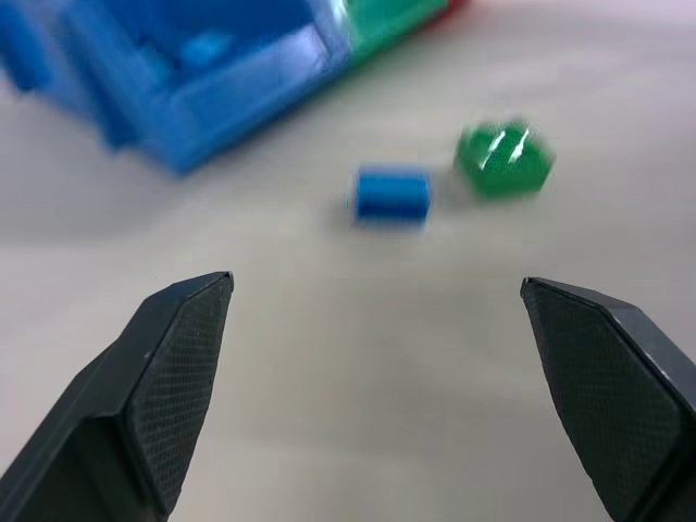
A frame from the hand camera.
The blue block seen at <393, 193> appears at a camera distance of 17.6 centimetres.
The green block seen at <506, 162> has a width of 4.1 centimetres.
